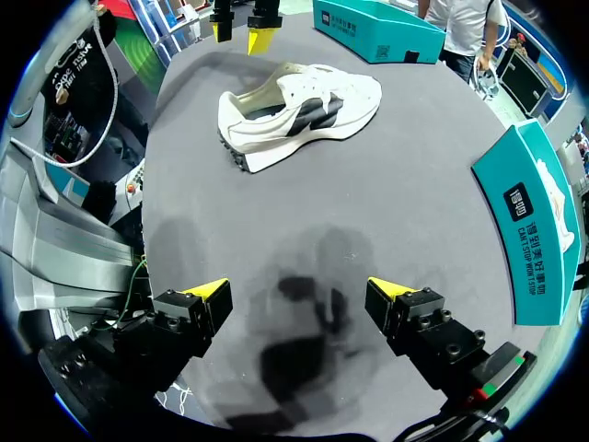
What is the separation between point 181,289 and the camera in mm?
243

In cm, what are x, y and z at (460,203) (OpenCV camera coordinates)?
(27.4, -1.5, 24.7)

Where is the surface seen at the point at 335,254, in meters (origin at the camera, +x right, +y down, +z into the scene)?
(0.047, 0.055, 0.244)

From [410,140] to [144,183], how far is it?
53.6 centimetres

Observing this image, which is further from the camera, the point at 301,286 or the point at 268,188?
the point at 268,188

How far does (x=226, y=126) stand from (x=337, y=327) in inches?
11.47

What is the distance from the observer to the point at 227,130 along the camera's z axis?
225 millimetres

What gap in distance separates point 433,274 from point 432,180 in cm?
15.0

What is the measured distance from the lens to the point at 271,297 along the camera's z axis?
0.763 feet

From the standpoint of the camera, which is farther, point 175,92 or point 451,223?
point 175,92

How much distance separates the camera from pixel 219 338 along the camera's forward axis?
216 mm

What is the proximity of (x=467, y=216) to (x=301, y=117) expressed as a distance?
0.310 m

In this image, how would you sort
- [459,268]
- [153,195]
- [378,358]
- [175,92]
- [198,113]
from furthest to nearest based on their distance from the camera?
[175,92], [198,113], [153,195], [459,268], [378,358]

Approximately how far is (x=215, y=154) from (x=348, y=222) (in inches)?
9.87

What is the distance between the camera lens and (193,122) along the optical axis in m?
0.353

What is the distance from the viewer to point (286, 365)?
199 millimetres

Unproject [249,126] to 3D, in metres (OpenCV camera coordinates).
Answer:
(-0.062, -0.107, 0.223)

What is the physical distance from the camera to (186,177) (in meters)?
0.306

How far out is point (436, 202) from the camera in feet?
0.827

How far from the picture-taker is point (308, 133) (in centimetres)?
27.5

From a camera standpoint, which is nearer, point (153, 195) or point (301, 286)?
point (301, 286)

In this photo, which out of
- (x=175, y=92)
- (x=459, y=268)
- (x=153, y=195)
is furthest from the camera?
(x=175, y=92)

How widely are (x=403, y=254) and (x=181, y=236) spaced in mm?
333
